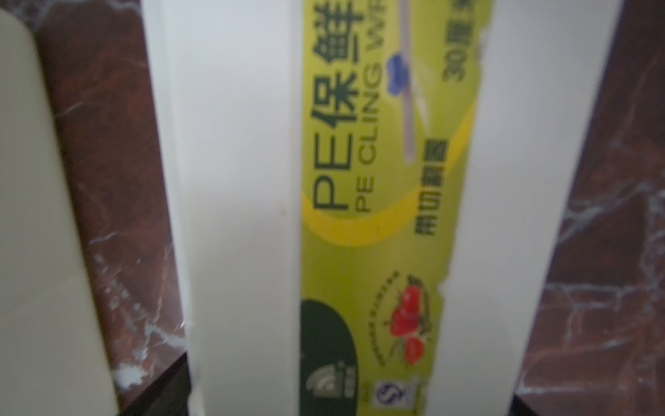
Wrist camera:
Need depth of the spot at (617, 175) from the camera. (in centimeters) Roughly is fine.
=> approx. 9 cm
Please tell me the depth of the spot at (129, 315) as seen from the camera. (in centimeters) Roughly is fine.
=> approx. 11 cm
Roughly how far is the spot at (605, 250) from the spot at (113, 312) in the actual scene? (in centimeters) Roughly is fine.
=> approx. 21 cm
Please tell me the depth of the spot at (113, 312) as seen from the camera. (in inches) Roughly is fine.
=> approx. 4 in
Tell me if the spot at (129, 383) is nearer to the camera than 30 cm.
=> yes
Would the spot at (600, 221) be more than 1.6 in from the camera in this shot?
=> yes
